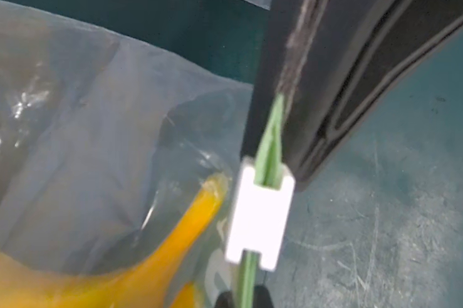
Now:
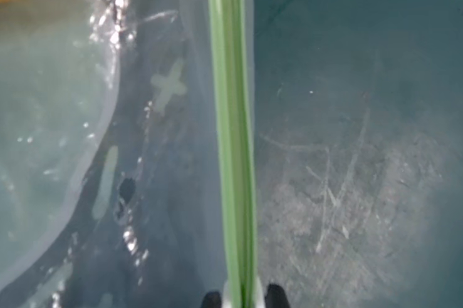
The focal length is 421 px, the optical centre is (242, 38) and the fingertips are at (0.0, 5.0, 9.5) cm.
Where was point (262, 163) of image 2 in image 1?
[304, 264]
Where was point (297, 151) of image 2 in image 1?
[329, 250]
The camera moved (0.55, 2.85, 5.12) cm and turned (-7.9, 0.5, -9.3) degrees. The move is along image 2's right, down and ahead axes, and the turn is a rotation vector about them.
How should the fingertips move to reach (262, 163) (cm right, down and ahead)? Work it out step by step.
In image 1: (304, 264)
Lens distortion: small, but non-square pixels can throw off triangulation
Estimated depth ≈ 13.1 cm
Right of the camera ≈ 0.6 cm
Down from the camera ≈ 3.6 cm
From the fingertips = (right, down, depth) - fingertips = (0.6, 3.6, 13.1) - (0.0, 5.0, 9.5) = (0.6, -1.4, 3.6) cm
Between the fingers? no
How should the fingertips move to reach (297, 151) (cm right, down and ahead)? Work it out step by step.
In image 1: (329, 250)
Lens distortion: small, but non-square pixels can throw off triangulation
Estimated depth ≈ 13.5 cm
Right of the camera ≈ 1.8 cm
Down from the camera ≈ 3.4 cm
From the fingertips = (right, down, depth) - fingertips = (1.8, 3.4, 13.5) - (0.0, 5.0, 9.5) = (1.8, -1.6, 4.0) cm
Between the fingers? no
